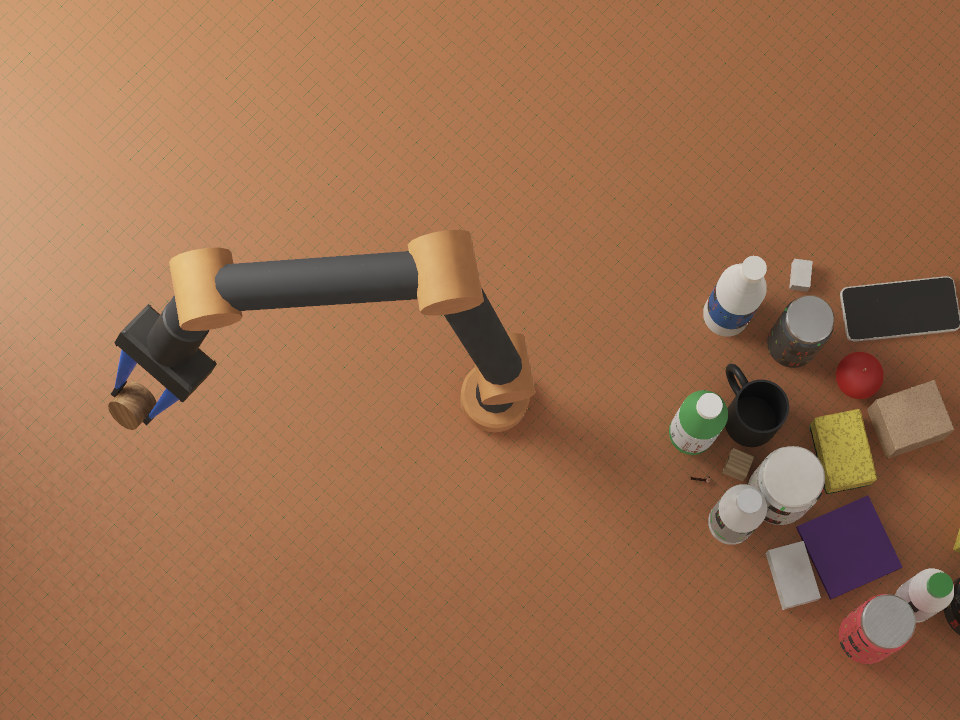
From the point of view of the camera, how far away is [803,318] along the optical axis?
11.303ft

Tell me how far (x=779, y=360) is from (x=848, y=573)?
0.929ft

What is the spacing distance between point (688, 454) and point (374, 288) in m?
0.800

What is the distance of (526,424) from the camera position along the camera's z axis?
3.537 m

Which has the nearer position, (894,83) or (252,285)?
(252,285)

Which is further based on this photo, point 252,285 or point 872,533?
point 872,533

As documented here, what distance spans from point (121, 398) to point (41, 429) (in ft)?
1.176

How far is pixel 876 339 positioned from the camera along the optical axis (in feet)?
11.760

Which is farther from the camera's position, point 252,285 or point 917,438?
point 917,438

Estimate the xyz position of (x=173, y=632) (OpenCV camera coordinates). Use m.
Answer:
(-0.378, 0.336, 3.452)

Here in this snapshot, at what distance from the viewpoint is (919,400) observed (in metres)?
3.511

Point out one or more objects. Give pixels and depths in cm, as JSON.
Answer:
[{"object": "bottle", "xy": [927, 593], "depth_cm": 338.8}, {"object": "block", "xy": [800, 275], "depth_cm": 357.9}]

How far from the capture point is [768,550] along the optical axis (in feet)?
11.471

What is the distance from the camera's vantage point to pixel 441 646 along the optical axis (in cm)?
346.8

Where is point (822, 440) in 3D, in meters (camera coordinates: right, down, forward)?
(0.430, 0.101, 3.514)

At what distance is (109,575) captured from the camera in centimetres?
346.4

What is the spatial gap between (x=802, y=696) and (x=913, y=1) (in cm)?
93.3

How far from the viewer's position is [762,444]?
354.4 cm
